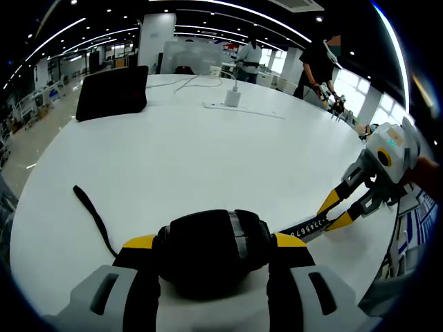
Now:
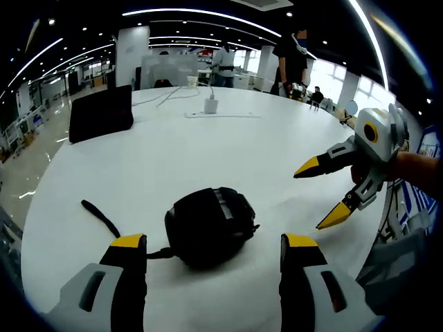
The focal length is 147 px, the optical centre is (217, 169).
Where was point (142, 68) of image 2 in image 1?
[164, 53]
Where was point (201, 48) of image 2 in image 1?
[227, 42]
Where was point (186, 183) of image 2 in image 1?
[193, 182]
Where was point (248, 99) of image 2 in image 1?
[272, 97]
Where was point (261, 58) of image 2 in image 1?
[286, 59]
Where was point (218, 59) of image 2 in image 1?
[243, 55]
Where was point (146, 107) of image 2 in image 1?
[162, 91]
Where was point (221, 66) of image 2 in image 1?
[246, 61]
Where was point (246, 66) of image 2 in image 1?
[270, 65]
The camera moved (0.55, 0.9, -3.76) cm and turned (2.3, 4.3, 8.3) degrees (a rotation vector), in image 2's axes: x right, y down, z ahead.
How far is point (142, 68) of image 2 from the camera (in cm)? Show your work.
Same point in image 1: (164, 53)
Lens distortion: too large to triangulate
Estimated depth ≈ 79.0 cm
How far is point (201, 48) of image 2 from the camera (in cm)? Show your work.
Same point in image 1: (227, 42)
Lens distortion: too large to triangulate
Estimated depth ≈ 470.6 cm
